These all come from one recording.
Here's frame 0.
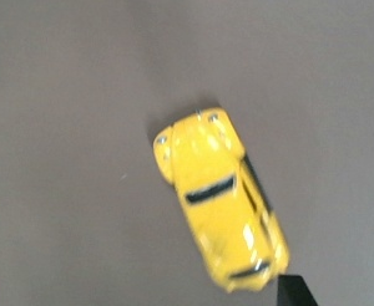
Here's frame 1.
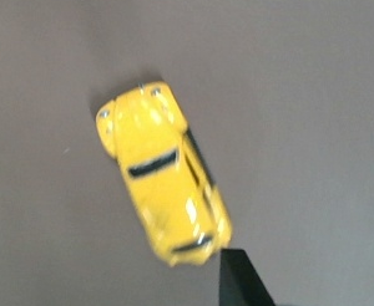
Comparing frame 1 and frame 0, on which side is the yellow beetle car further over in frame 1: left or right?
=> left
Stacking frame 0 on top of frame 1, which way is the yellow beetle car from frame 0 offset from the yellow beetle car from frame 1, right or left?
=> right
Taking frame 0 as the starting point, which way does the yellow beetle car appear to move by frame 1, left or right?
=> left
